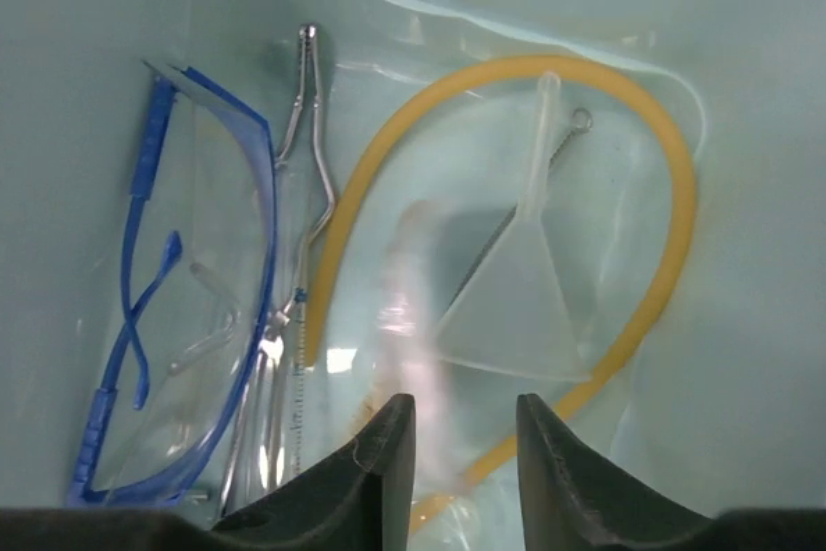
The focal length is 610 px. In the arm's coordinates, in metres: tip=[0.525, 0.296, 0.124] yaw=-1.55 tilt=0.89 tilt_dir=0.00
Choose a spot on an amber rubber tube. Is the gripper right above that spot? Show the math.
Amber rubber tube: at (576, 70)
Going straight down, the gripper lands at: (461, 378)
Gap right in the image: about 0.038 m
Gap up in the image: about 0.107 m
Image right, in the arm's axes = (cos(yaw), sin(yaw)) = (cos(-1.55), sin(-1.55)) = (0.021, -1.000)
Image up, in the arm's axes = (-sin(yaw), cos(yaw)) = (1.000, 0.021)
Move = gap right * image right + gap up * image up = 0.038 * (0.021, -1.000) + 0.107 * (1.000, 0.021) = (0.108, -0.036) m
Target = tip + move = (0.525, 0.296) + (0.108, -0.036) = (0.633, 0.260) m
Length of the move = sqrt(0.108^2 + (-0.036)^2) = 0.114 m
Lined up (within 0.02 m)? 0.114 >= 0.02, so no
